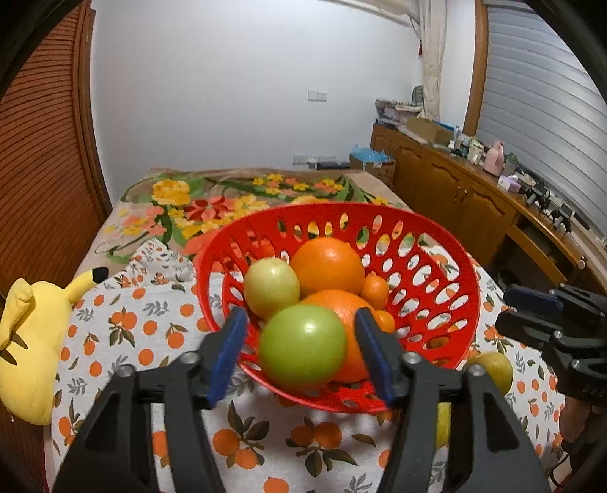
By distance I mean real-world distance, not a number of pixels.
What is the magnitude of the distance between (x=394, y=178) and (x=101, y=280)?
6.587ft

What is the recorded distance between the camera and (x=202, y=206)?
0.949 meters

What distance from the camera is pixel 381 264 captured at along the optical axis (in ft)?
0.902

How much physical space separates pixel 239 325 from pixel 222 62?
6.470 feet

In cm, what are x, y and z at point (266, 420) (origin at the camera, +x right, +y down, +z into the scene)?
(-3.1, 14.8, 16.5)

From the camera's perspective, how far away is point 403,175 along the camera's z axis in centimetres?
167.5

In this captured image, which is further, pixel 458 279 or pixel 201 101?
pixel 201 101

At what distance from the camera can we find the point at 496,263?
3.489ft

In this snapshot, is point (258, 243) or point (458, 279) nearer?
point (458, 279)

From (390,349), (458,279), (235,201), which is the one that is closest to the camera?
(390,349)

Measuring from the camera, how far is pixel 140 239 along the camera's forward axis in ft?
2.222

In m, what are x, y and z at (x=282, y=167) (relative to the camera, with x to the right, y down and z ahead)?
(-0.172, -0.779, 2.038)

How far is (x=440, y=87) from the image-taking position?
1394 mm

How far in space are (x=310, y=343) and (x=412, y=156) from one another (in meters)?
1.828

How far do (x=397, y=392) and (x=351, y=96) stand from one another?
87.16 inches

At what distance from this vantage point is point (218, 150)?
1763 millimetres

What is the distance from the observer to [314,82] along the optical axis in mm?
1562

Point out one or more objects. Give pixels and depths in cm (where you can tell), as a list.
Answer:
- yellow plush toy [27,341]
- red perforated basket [448,243]: 21.5 cm
- pale green apple [271,288]: 18.5 cm
